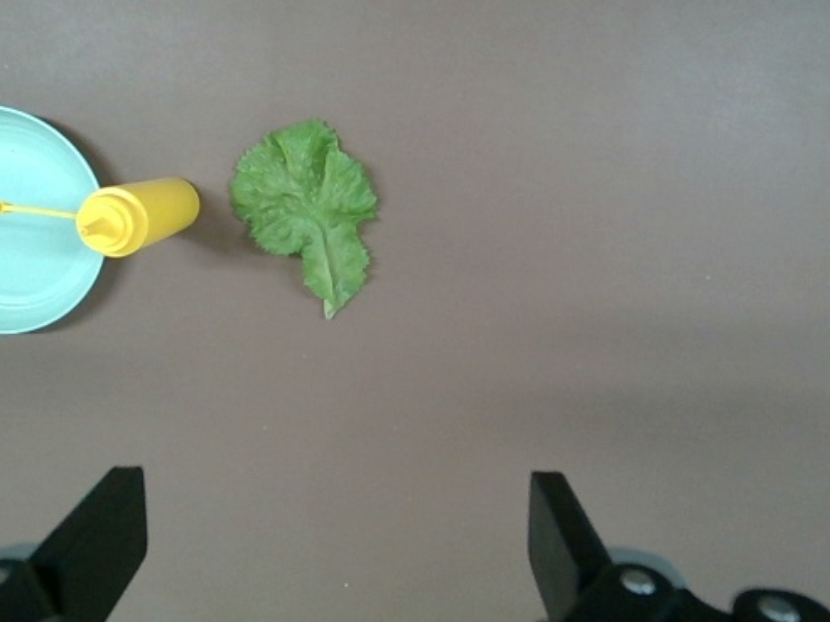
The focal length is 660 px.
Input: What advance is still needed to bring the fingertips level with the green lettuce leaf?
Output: 0.409 meters
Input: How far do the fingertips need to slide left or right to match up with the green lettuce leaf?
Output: left 0.058 meters
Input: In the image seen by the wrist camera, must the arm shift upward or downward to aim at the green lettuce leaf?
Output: up
